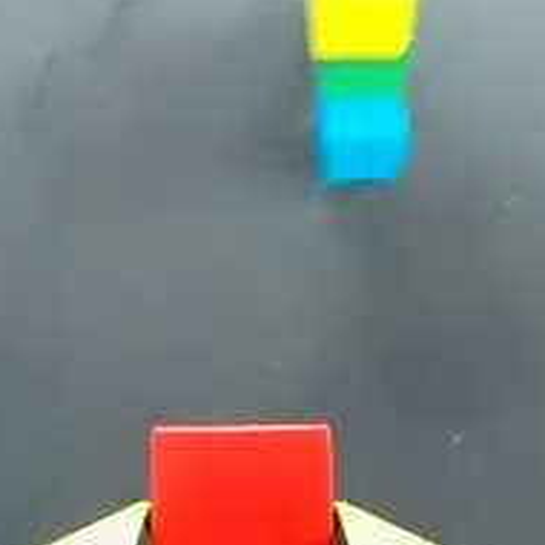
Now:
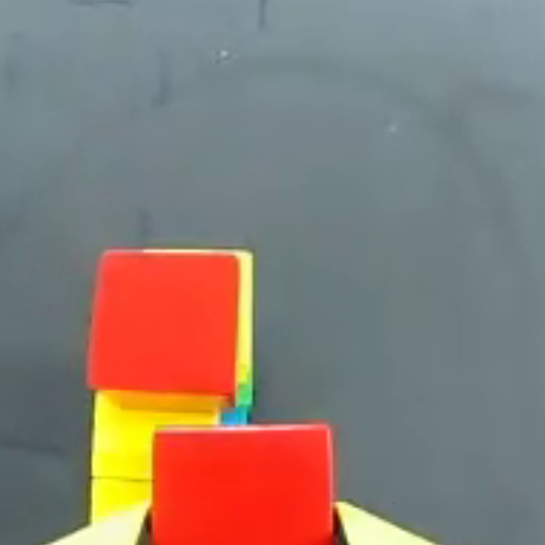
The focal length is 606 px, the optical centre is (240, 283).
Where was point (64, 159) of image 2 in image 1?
out of view
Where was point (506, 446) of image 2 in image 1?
out of view
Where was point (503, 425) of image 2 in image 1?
out of view
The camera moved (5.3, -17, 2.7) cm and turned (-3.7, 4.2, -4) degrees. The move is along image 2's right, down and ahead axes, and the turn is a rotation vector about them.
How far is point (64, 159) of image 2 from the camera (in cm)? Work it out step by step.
In image 1: out of view, so can't triangulate
Depth by eye: about 27.1 cm
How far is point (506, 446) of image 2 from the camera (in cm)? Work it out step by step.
In image 1: out of view, so can't triangulate
Depth by eye: about 23.2 cm
